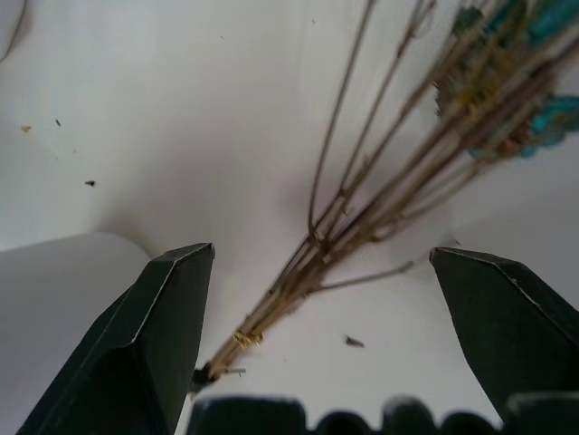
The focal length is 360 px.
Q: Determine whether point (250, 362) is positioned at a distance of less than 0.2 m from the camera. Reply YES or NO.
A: YES.
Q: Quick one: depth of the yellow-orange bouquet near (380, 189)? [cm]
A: Maybe 11.4 cm.
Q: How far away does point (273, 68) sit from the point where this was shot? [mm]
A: Point (273, 68) sits about 127 mm away.
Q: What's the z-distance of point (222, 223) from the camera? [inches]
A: The depth is 5.6 in.
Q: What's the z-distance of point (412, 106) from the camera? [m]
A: I'd say 0.107 m.
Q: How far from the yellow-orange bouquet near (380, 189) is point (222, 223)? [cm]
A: Estimated: 6.4 cm.
